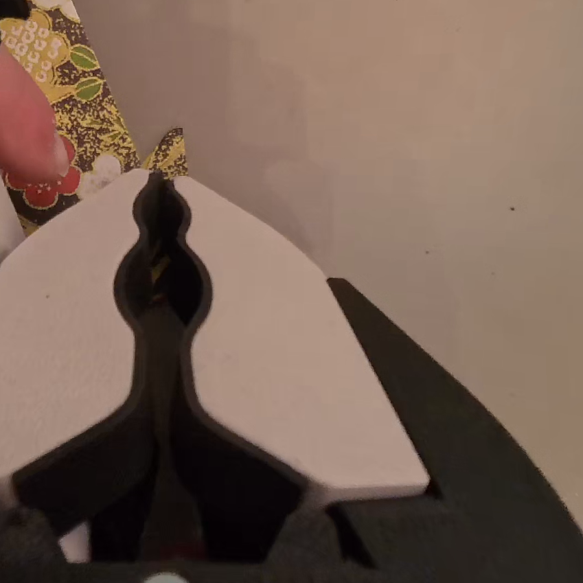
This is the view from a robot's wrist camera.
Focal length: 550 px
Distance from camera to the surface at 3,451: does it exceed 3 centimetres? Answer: yes
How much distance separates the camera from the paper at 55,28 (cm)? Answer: 13 centimetres
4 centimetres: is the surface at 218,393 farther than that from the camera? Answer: yes
